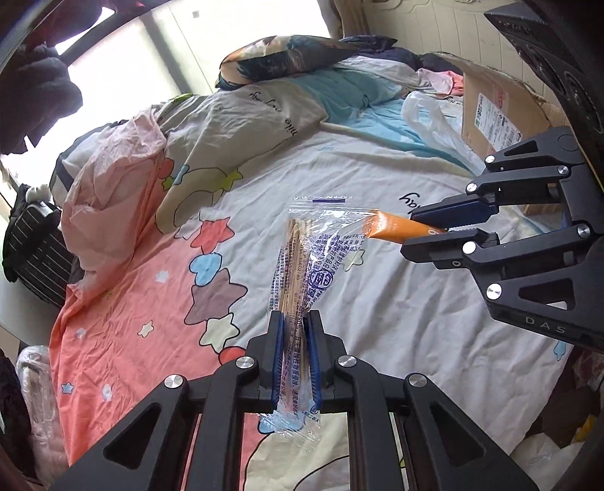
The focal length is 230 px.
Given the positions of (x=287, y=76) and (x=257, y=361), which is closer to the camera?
(x=257, y=361)

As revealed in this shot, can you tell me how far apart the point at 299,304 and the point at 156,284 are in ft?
1.105

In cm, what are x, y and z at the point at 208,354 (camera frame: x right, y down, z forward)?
(-10.1, 11.5, 25.0)

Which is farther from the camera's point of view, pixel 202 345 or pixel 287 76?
pixel 287 76

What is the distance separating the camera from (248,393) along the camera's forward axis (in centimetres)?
6.8

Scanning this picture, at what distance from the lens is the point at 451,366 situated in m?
0.165

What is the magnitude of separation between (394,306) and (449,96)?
722 mm

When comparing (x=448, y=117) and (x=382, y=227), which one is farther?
(x=448, y=117)

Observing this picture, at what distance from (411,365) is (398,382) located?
5.71 inches

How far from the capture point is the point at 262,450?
0.172m

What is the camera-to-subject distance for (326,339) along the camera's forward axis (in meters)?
0.096

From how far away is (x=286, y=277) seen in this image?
12.5 cm

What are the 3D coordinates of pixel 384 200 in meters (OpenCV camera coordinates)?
(0.130, -0.083, 0.306)

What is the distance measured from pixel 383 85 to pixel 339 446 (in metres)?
0.794

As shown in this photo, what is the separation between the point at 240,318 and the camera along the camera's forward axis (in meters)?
0.267

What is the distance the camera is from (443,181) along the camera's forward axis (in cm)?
29.1

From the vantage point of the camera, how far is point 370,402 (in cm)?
5.7

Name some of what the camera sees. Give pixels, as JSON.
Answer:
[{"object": "cardboard box", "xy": [498, 106]}]
